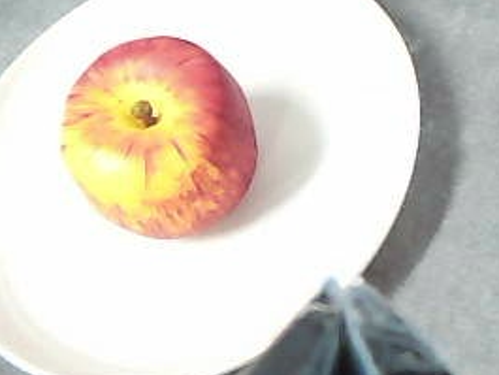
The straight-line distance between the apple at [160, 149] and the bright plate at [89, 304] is 0.081 meters.
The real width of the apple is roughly 0.072 meters.
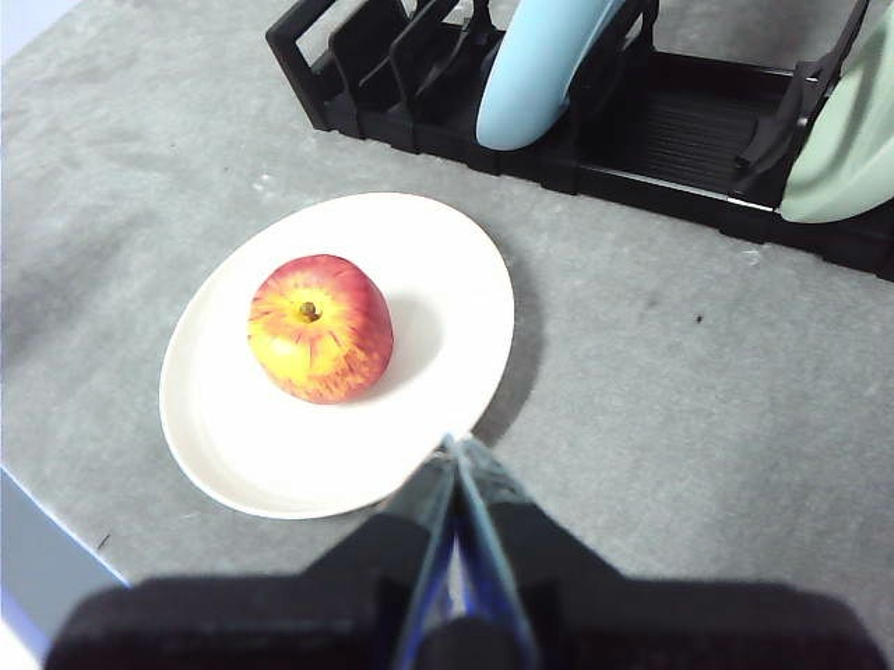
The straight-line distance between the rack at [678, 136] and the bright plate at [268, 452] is 0.297 meters.
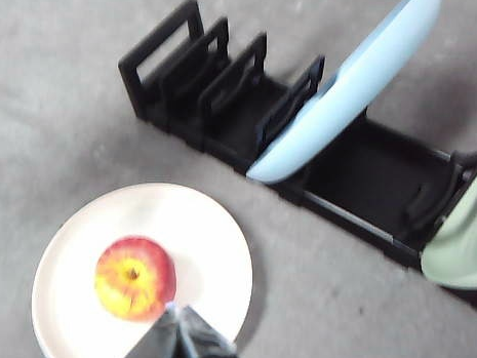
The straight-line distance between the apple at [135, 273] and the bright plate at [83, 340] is 0.087 meters.
